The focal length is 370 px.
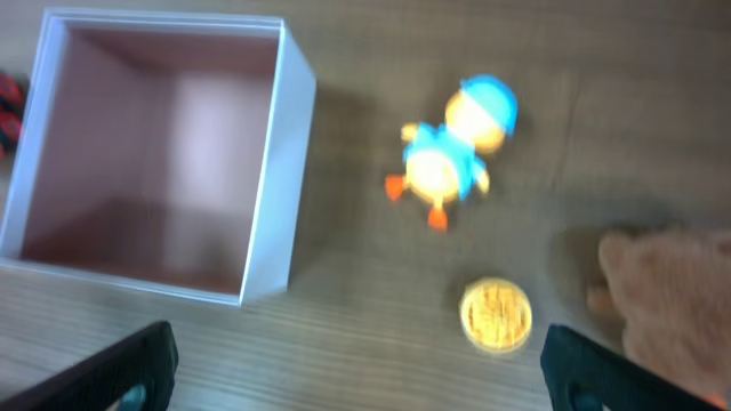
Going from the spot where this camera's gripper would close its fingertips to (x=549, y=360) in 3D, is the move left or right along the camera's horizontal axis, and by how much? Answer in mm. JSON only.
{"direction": "right", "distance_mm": 47}

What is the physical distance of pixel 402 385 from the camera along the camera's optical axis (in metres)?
0.305

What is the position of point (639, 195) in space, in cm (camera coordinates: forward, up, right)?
(29.7, 0.7, 22.4)

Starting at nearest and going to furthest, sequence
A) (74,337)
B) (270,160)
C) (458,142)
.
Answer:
(270,160), (458,142), (74,337)

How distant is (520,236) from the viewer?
30.5cm

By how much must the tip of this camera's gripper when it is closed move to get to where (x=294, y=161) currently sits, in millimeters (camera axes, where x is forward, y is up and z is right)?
(207, 70, -55)

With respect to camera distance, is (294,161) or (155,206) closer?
(294,161)

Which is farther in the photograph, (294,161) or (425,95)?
(425,95)

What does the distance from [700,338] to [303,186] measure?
0.957ft

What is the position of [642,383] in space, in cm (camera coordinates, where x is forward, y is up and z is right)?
(6.4, -3.1, 4.9)

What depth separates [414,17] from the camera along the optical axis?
13.25 inches

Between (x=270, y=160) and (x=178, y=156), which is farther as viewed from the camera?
(x=178, y=156)

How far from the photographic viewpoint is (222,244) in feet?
1.100

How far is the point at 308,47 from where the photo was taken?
346 mm

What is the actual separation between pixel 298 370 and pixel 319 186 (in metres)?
0.160

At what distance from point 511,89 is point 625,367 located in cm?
29.2

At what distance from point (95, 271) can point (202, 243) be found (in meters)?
0.086

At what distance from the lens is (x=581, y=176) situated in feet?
0.998

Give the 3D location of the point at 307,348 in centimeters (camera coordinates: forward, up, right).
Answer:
(31.8, -12.4, -4.7)

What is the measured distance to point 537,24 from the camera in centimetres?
32.2

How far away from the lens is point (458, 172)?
27.2cm

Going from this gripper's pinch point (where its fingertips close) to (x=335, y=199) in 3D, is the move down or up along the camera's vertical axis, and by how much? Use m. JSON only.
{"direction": "up", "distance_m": 0.039}

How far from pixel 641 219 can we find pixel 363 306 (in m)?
0.236

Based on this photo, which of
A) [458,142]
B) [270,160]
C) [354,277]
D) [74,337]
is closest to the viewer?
[270,160]

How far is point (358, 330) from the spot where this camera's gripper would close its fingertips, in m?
0.231

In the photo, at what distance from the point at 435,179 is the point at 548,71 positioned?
149 millimetres

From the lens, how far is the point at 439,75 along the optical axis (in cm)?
32.8
